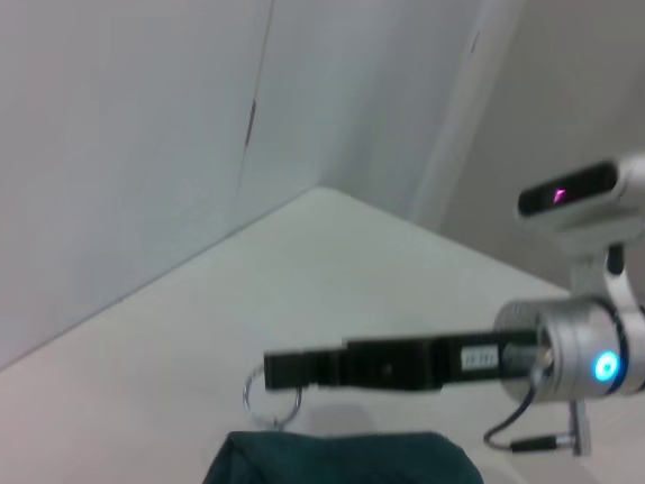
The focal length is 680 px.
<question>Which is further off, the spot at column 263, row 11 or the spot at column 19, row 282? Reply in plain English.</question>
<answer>The spot at column 263, row 11 is deeper.</answer>
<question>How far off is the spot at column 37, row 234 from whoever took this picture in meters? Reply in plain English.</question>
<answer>Around 0.441 m.</answer>
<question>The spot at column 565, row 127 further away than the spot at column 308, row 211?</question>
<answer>yes</answer>
